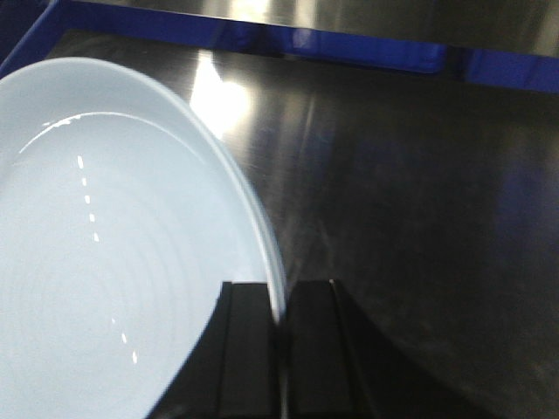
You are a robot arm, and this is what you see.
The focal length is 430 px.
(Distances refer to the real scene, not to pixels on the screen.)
How far is point 492,388 to point 221,185? 259 millimetres.
Estimate how far from the lens point 346,309 is. 97 millimetres.
I want the depth gap: how far behind point 23,383 is point 417,17? 212 millimetres.
How far apart, point to point, are point 23,383 and point 538,298? 323 millimetres.
Distance from camera to point 221,185: does it exceed 300 millimetres? No.
